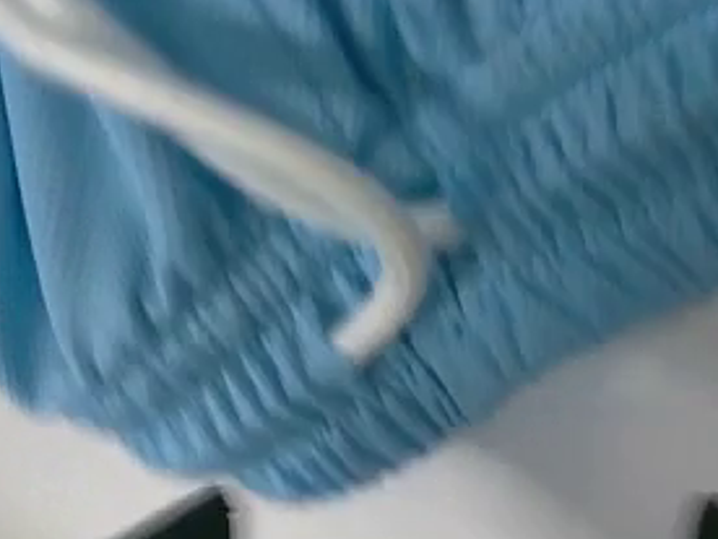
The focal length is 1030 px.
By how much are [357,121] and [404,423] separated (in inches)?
1.82

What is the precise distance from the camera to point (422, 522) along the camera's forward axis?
0.20 meters

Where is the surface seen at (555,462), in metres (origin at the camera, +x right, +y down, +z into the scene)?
(0.034, 0.034, 0.175)

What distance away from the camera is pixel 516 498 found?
0.18m

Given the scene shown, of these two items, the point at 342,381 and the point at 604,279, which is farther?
the point at 342,381

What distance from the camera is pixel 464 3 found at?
12.1cm

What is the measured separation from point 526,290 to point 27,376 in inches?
3.56

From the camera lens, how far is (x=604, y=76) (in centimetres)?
11.4

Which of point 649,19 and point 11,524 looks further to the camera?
point 11,524

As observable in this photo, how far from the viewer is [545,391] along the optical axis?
0.554 ft

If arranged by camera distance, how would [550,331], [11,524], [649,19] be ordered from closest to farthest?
[649,19] → [550,331] → [11,524]

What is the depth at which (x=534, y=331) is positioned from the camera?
0.443 feet

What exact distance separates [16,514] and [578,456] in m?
0.17

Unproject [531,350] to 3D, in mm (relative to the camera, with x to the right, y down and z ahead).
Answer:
(24, 11, 137)

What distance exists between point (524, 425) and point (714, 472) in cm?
3.4

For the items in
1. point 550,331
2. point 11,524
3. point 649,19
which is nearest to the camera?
point 649,19

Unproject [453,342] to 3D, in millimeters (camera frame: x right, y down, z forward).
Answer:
(13, 10, 141)

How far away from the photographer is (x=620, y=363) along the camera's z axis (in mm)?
158

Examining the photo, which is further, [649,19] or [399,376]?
[399,376]

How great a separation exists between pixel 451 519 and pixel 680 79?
112 mm

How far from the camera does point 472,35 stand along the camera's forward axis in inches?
4.79

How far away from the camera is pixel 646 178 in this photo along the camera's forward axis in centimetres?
11.7

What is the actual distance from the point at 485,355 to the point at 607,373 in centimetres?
3.1
